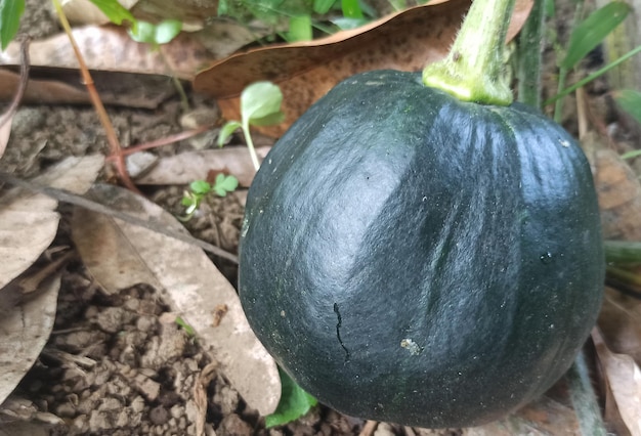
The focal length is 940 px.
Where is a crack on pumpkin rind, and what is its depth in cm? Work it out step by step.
Position in the image: (339, 331)
Opposite edges: (334, 303), (346, 362)
Size in pixels = √((346 − 334)² + (362 − 303)²) = 60 px
True size ≈ 2.4 cm
Depth = focal length × true size ÷ size in pixels = 940 × 2.4 ÷ 60 = 37.6 cm
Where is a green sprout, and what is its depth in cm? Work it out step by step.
Position in the image: (255, 114)
Opposite edges: (222, 145), (272, 83)
Size in pixels = √((272 − 222)² + (145 − 83)²) = 80 px
True size ≈ 4.0 cm
Depth = focal length × true size ÷ size in pixels = 940 × 4.0 ÷ 80 = 47.0 cm
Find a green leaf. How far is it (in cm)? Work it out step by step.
Position in the image: (290, 402)
Opposite edges: (279, 425), (298, 386)
Size in pixels = √((298 − 279)² + (425 − 386)²) = 43 px
True size ≈ 2.0 cm
Depth = focal length × true size ÷ size in pixels = 940 × 2.0 ÷ 43 = 43.7 cm
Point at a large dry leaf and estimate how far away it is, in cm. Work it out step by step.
Position in the image: (176, 286)
Opposite edges: (90, 193), (279, 388)
Size in pixels = √((279 − 90)² + (388 − 193)²) = 272 px
True size ≈ 13.4 cm
Depth = focal length × true size ÷ size in pixels = 940 × 13.4 ÷ 272 = 46.3 cm
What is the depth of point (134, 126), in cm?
53.6
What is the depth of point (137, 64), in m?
0.516
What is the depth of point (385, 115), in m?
0.388
